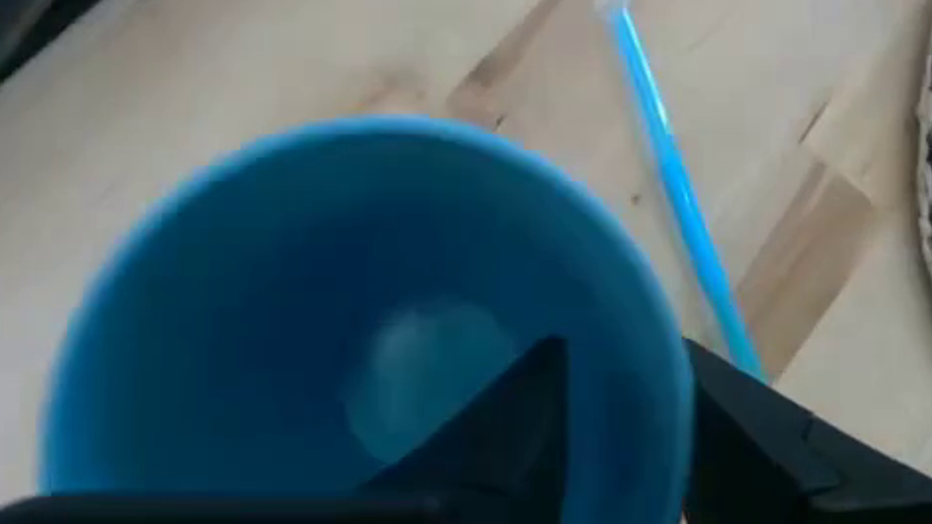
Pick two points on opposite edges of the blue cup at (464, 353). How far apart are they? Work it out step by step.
Physical size: about 7.9 cm
Opposite edges: (101, 274), (690, 403)
Size in pixels = sqrt((690 - 101)^2 + (403 - 274)^2) = 603 px
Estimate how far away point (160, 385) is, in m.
0.092
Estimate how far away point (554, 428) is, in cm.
8.0
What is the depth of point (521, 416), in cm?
7.5
